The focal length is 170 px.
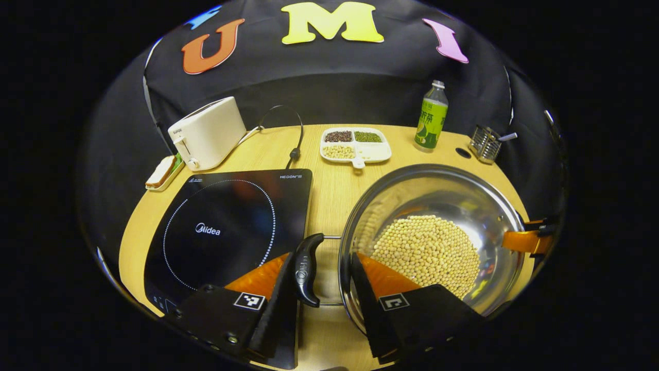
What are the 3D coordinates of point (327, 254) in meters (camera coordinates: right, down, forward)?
(0.000, 0.092, 0.187)

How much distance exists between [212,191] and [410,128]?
0.541 m

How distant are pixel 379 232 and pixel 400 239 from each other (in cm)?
2.9

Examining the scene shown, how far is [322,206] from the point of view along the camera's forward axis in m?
0.249

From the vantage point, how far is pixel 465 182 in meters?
0.167

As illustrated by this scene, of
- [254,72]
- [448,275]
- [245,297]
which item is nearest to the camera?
[245,297]

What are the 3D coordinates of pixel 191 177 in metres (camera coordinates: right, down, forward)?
(-0.278, -0.023, 0.249)

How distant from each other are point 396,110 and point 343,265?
595 mm

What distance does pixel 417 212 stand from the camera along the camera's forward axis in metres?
0.200

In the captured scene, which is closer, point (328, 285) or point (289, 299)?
point (289, 299)

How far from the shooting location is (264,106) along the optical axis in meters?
0.495

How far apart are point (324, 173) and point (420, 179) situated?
0.177 meters

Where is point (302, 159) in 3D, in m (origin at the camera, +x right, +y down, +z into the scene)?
(-0.054, -0.069, 0.346)

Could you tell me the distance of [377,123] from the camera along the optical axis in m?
0.548

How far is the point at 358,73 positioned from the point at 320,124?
9.63 inches

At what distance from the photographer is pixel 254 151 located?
15.39 inches

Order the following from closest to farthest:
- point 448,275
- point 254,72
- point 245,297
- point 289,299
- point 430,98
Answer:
point 245,297 < point 289,299 < point 448,275 < point 430,98 < point 254,72

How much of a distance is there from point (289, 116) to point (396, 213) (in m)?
0.518

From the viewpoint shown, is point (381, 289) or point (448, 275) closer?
point (381, 289)

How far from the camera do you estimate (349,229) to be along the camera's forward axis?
13.6 cm

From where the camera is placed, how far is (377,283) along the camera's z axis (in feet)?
0.280

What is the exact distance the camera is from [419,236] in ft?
0.582
